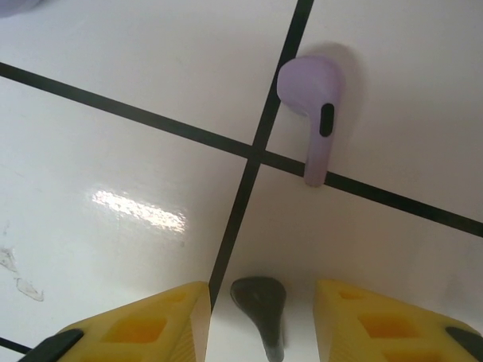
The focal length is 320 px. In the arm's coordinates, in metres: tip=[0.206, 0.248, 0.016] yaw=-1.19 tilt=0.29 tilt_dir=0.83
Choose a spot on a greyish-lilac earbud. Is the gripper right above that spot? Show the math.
Greyish-lilac earbud: at (310, 79)
Going straight down, the gripper lands at: (261, 296)
Error right in the picture ≈ 0.013 m
Error up in the picture ≈ 0.060 m
Picture right, in the arm's axes = (cos(yaw), sin(yaw)) = (cos(-1.19), sin(-1.19)) = (0.372, -0.928)
Picture up, in the arm's axes = (-sin(yaw), cos(yaw)) = (0.928, 0.372)
Move = error right · picture right + error up · picture up = 0.013 · (0.372, -0.928) + 0.060 · (0.928, 0.372) = (0.061, 0.010) m
Target = tip + move = (0.206, 0.248) + (0.061, 0.010) = (0.267, 0.258) m
Length of the move = √(0.061² + 0.010²) = 0.062 m
Lined up (within 0.02 m)? 0.062 ≥ 0.02, so no
